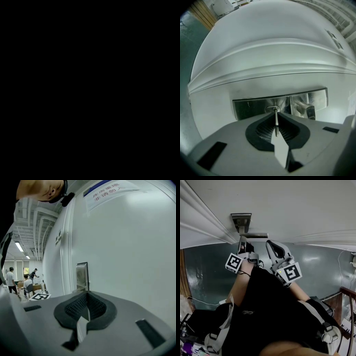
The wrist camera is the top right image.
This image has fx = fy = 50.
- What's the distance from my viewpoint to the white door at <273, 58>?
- I'd estimate 13.6 cm.
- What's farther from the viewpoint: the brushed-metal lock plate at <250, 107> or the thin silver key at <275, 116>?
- That's the brushed-metal lock plate.
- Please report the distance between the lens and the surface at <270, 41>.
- Depth: 12.4 cm.
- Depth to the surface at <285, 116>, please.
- It's 8.0 cm away.
